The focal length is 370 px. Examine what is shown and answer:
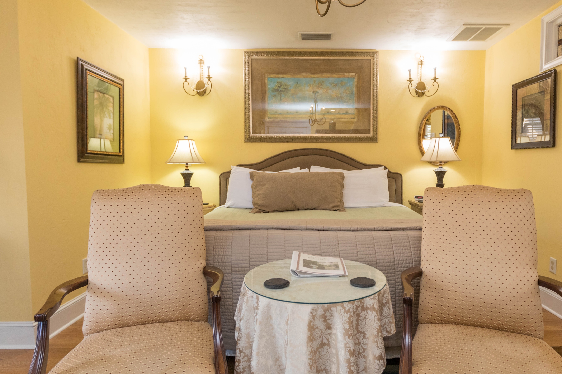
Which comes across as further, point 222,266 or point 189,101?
point 189,101

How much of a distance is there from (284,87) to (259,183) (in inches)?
56.8

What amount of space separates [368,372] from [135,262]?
1124 millimetres

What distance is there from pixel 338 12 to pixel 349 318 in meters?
2.71

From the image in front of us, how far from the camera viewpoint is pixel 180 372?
1314 mm

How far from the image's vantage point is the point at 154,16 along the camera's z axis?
3.45 m

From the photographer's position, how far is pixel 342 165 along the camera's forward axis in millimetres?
4197

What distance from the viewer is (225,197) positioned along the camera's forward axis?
4280mm

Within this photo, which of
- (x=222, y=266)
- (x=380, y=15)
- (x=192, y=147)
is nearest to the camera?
(x=222, y=266)

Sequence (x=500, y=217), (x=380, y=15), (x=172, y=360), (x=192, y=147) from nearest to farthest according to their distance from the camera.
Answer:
(x=172, y=360) < (x=500, y=217) < (x=380, y=15) < (x=192, y=147)

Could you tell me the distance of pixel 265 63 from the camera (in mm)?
4305

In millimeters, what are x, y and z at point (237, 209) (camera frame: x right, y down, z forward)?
(-387, 208, 3488)

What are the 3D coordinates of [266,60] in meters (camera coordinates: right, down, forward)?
(-0.15, -1.44, 4.30)

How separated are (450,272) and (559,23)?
2.62m

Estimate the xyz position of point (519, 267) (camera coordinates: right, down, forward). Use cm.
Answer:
(106, 36, 156)

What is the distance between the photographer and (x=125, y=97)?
3.90 meters

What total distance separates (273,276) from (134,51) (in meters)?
3.38

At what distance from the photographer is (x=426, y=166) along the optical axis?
14.0 ft

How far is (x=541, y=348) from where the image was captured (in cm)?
135

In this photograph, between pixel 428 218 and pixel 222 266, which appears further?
pixel 222 266

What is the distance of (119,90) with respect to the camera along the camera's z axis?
374 cm

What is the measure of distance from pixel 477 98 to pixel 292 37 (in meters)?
2.26

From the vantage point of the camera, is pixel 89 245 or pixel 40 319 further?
pixel 89 245
